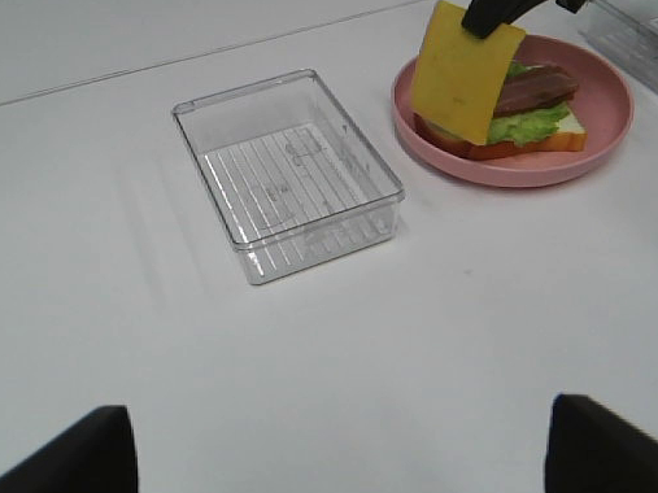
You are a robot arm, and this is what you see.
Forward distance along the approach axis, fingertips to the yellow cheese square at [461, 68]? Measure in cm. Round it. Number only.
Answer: 41
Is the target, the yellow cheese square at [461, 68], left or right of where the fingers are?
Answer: right
